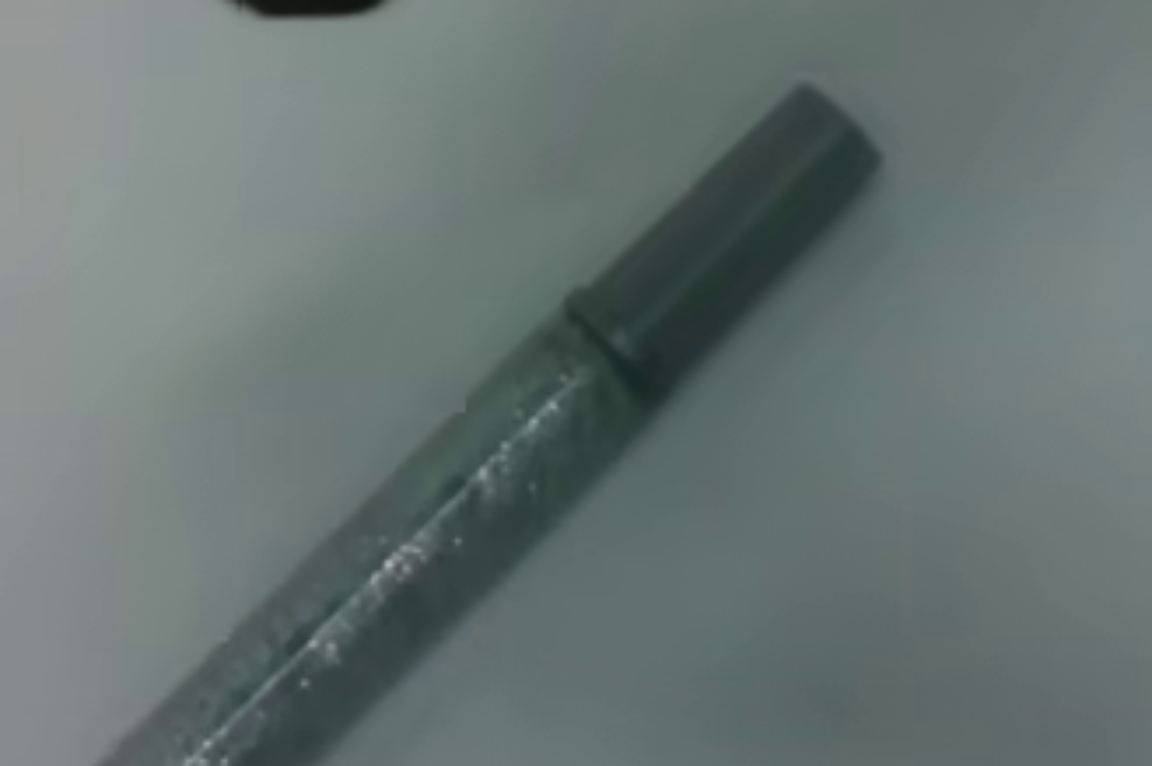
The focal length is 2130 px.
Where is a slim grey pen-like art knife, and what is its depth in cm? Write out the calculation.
Position in the image: (211, 760)
Opposite edges: (324, 545), (431, 646)
Size in the image = sqrt((431 - 324)^2 + (646 - 545)^2) = 147 px
Real size: about 1.4 cm
Distance from the camera = focal length * real size / size in the image = 2130 * 1.4 / 147 = 20.3 cm
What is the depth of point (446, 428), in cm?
21.1
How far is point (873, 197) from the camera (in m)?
0.21
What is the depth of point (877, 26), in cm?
21.5
